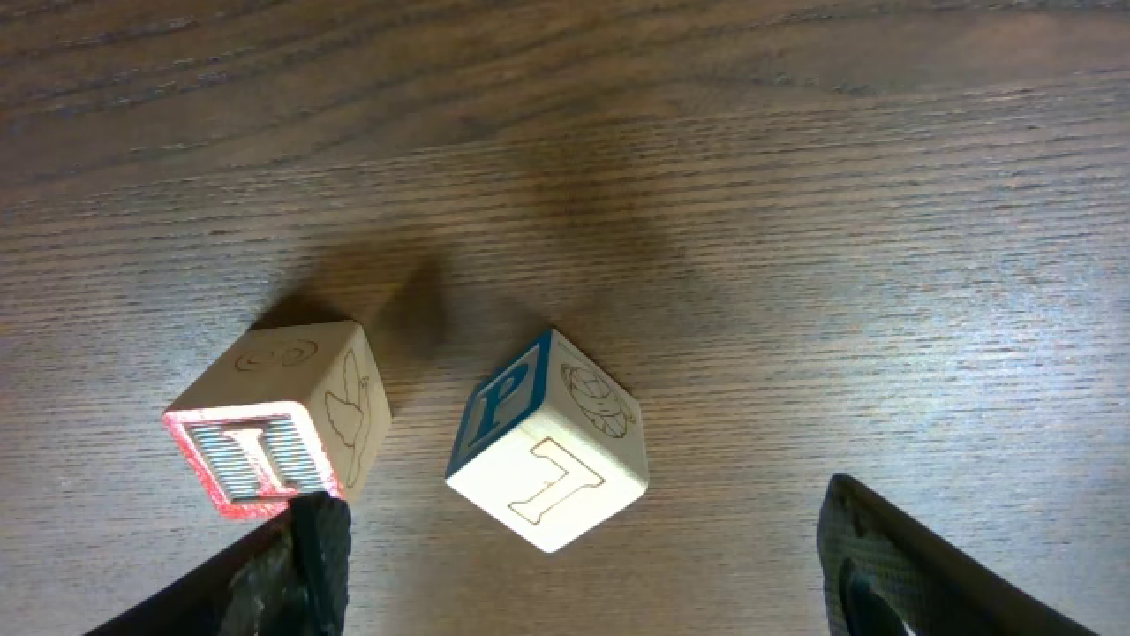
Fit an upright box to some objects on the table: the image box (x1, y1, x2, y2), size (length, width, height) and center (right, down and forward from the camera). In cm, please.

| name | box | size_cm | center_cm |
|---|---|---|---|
| wooden alphabet block | [447, 330, 648, 553] | [3.1, 2.9, 3.1] | [-0.3, 2.4, 12.6] |

